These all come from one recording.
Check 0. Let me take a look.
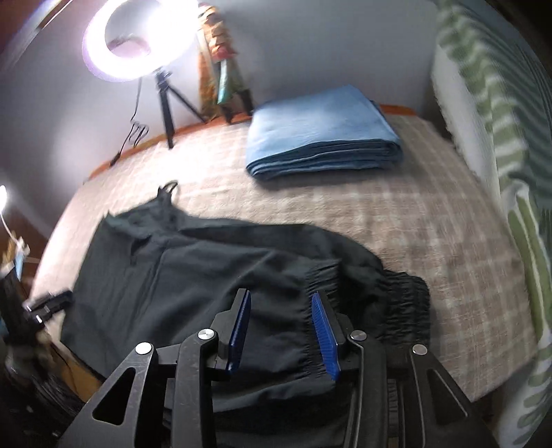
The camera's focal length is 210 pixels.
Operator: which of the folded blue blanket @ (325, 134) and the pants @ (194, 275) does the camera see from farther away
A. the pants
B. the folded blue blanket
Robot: B. the folded blue blanket
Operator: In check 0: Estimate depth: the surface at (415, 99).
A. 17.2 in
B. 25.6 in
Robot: A. 17.2 in
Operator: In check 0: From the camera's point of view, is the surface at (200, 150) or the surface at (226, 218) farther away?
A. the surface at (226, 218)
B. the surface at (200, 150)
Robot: B. the surface at (200, 150)
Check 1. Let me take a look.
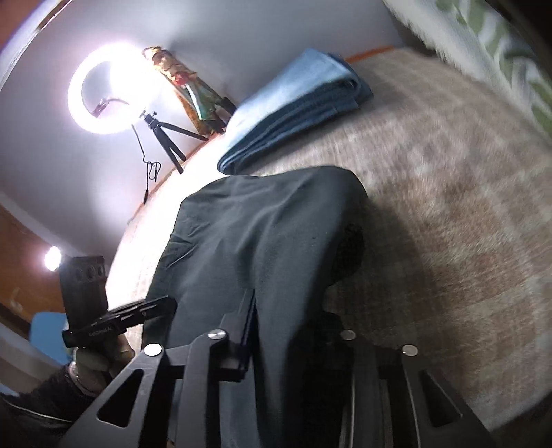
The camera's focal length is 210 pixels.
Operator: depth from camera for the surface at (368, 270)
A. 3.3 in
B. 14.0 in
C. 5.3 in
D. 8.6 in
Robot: C. 5.3 in
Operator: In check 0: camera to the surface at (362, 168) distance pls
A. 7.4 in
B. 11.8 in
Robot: B. 11.8 in
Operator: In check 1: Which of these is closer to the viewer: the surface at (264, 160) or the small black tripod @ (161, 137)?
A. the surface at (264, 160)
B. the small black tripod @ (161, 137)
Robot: A. the surface at (264, 160)
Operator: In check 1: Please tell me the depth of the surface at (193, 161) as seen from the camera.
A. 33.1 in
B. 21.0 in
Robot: B. 21.0 in
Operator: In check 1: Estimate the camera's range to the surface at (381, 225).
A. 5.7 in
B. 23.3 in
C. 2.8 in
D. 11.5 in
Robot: A. 5.7 in
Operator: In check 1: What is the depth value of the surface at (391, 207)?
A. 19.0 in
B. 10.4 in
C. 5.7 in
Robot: C. 5.7 in
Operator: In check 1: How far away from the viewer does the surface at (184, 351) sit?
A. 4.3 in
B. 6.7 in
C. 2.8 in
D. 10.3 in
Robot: C. 2.8 in
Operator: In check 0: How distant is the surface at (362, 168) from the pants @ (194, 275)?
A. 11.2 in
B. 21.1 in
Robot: A. 11.2 in
